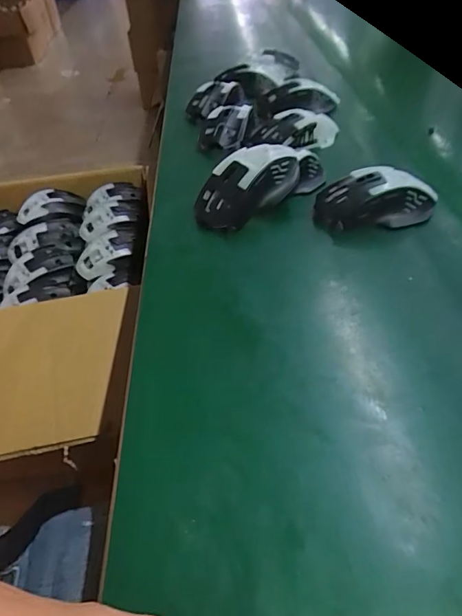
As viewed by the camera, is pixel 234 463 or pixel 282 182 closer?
pixel 234 463

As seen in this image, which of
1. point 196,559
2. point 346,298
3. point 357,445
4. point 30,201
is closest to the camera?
point 196,559

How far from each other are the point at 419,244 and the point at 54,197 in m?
0.61

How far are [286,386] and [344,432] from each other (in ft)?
0.16

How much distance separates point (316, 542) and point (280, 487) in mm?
33

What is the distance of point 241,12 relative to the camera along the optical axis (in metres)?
1.05

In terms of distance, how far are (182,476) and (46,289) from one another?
44.3cm

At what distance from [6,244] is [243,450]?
0.62m

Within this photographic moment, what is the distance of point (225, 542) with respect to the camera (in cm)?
22.5

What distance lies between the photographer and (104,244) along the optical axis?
660mm

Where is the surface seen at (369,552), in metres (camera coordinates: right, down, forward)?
(0.068, 0.120, 0.216)

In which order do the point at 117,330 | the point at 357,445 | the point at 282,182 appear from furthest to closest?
the point at 117,330 → the point at 282,182 → the point at 357,445

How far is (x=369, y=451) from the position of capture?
25.5 cm

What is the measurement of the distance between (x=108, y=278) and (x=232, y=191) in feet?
0.96

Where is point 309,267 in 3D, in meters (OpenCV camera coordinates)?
(0.068, -0.035, 0.379)

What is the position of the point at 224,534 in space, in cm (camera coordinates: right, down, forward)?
(-0.3, 11.8, 22.8)

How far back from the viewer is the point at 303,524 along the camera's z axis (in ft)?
0.75

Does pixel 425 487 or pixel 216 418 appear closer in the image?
pixel 425 487

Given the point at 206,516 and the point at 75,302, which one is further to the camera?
the point at 75,302

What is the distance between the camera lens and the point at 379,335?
1.041 ft

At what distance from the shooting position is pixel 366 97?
106.2 cm

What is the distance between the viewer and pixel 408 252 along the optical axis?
383mm

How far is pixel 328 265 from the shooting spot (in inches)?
14.97
